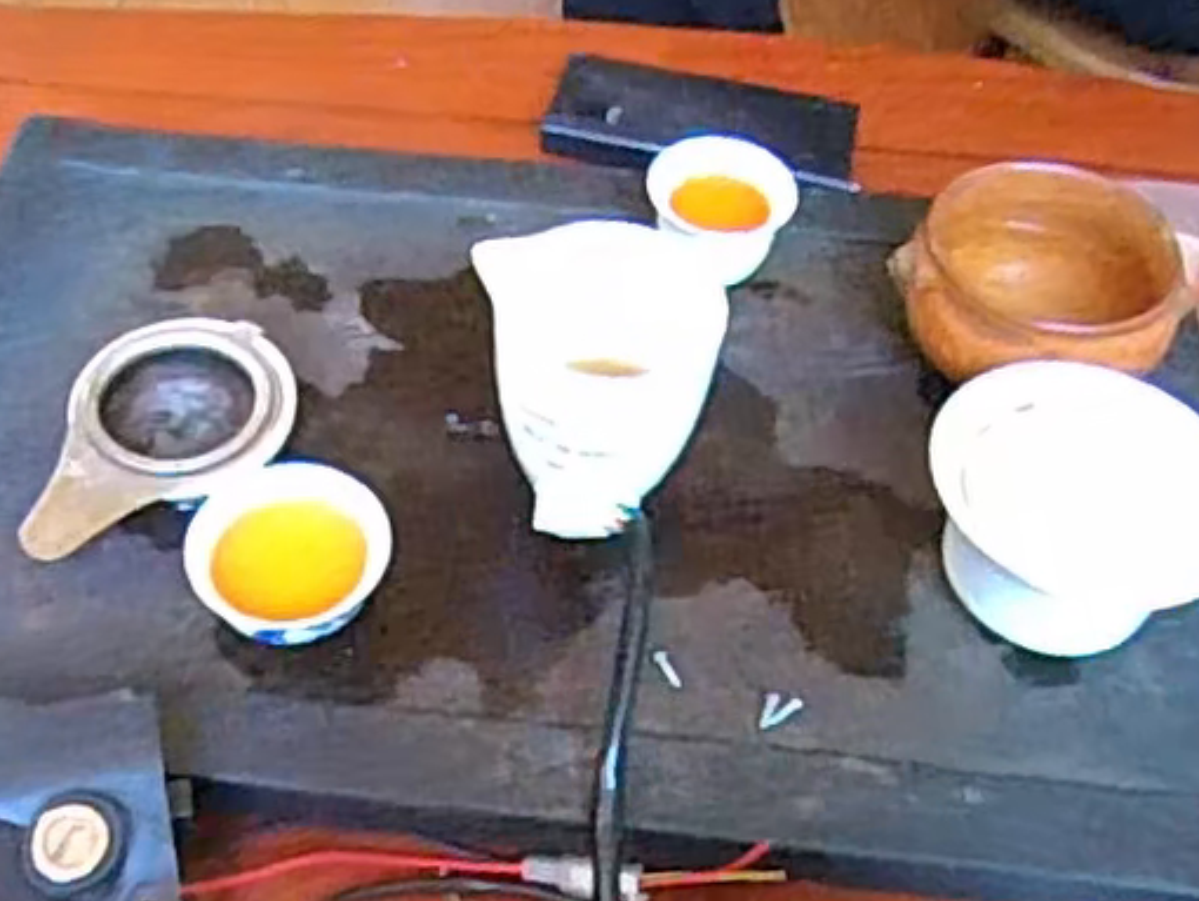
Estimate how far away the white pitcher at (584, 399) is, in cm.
49.4
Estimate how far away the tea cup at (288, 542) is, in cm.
47.8
